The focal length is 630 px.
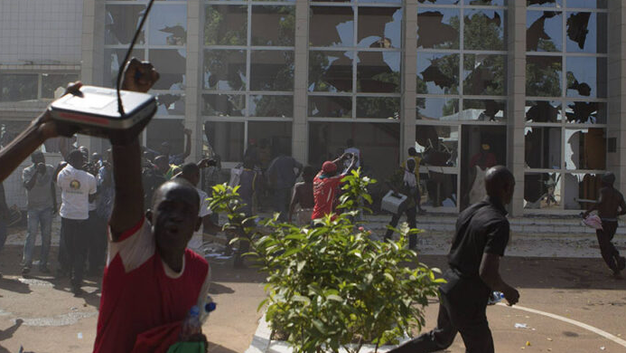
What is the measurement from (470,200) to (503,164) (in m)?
2.23

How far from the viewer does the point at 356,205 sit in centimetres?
457

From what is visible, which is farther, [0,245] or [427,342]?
[0,245]

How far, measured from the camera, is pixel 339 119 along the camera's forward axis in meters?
16.1

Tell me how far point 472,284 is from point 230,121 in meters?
12.3

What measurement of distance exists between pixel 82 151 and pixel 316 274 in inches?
261

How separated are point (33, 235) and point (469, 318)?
7.66m

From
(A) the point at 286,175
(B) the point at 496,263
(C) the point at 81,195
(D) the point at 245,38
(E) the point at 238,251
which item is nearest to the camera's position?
(B) the point at 496,263

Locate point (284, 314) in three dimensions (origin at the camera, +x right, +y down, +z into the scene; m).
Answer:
(-0.15, 0.72, 3.33)

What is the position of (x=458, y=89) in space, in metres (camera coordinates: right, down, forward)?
(3.73, -2.25, 16.27)

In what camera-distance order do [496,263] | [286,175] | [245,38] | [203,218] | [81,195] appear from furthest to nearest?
1. [245,38]
2. [286,175]
3. [81,195]
4. [203,218]
5. [496,263]

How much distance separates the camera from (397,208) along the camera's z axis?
1195cm

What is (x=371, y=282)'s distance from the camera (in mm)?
3324

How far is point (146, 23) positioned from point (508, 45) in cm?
930

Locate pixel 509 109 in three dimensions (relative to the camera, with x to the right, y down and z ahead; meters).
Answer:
(4.95, -1.71, 16.05)

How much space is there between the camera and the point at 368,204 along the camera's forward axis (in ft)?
16.3

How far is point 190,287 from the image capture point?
2.65m

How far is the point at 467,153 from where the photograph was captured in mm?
16333

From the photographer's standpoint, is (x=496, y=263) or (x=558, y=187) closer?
(x=496, y=263)

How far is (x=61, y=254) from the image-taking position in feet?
31.4

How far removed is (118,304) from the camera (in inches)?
99.5

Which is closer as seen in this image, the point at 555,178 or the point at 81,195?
the point at 81,195

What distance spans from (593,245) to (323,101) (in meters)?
7.12
